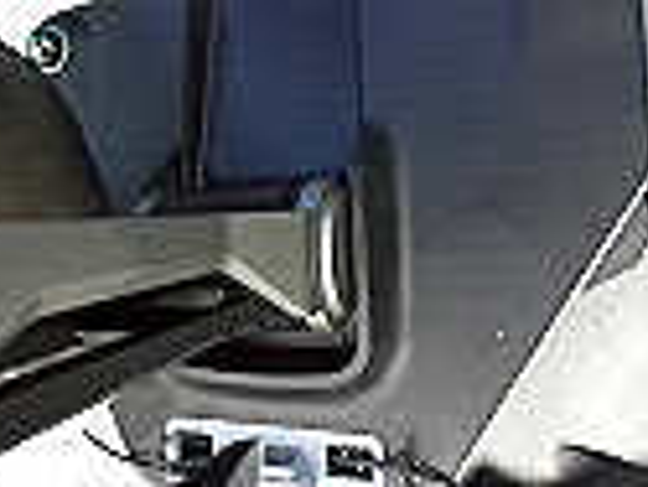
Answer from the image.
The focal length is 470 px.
What's the camera depth reading for the point at column 38, row 178? I need it in centimeters. Round it. Say it as you would aloud. twenty-nine centimetres
Please tell me the depth of the point at column 365, row 75 as seen from the camera. I need it in centimeters. Round it. Say it as you would aloud. forty centimetres
camera to the point at column 520, row 168 distance pls
I need it in centimeters. Round it. Say it as you would aloud. thirty-seven centimetres
Measured from the camera, is the point at column 546, row 116 farther than the white panel at column 287, row 453? no
Which is further off, the point at column 614, row 215 or the point at column 266, row 225? the point at column 614, row 215
Estimate depth: the point at column 292, row 422. I need it in centimeters. Round it. Say it as you would aloud. forty-three centimetres
